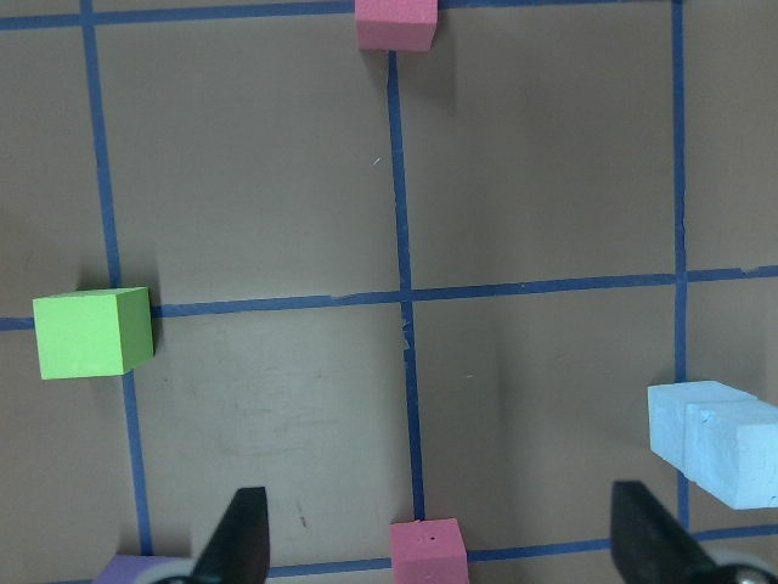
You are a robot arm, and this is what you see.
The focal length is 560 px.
(1) Is the block at pixel 92,333 less than 200 millimetres away from the gripper tips or not?
Solution: No.
